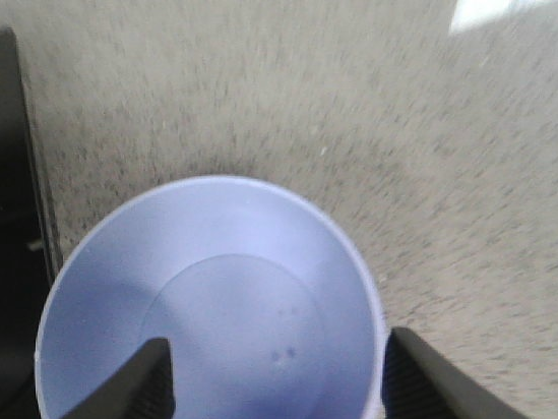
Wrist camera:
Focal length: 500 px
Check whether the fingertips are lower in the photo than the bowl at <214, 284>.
Yes.

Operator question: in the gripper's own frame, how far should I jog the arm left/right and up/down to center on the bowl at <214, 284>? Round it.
Left 4 cm / down 6 cm.

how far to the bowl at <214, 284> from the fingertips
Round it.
~17 cm.

